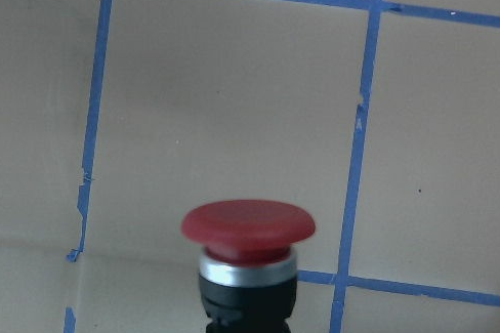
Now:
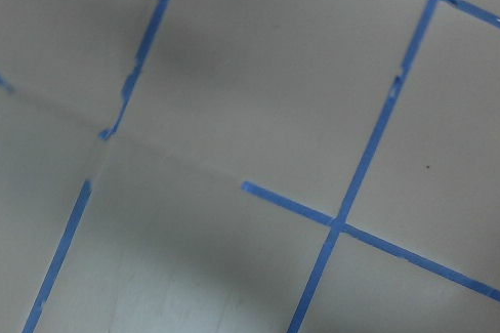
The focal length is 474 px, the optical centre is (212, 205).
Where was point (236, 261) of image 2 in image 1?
out of view
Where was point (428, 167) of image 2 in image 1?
[421, 190]
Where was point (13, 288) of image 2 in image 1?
out of view
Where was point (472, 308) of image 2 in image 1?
out of view
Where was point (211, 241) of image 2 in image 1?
out of view
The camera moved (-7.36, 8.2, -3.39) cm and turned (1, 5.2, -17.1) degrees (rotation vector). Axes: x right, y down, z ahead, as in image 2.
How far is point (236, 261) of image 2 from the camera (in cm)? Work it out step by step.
In image 1: out of view, so can't triangulate
Depth ~ 47.4 cm
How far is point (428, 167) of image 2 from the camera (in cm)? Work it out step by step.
In image 1: (421, 190)
Lens distortion: small
With the camera's turn undone = (421, 190) rotated by (-1, -5.2, 17.1) degrees = (366, 252)
Disparity in y = 252 - 167 = 85 px
Pixels from centre = 252 - 205 = 47 px
Depth = (focal length * move down - pixels from centre * move ahead) / disparity = (474 * 8.2 - 47 * (-3.39)) / 85 = (3886.8 - (-159.33)) / 85 = 4046.13 / 85 = 47.6 cm
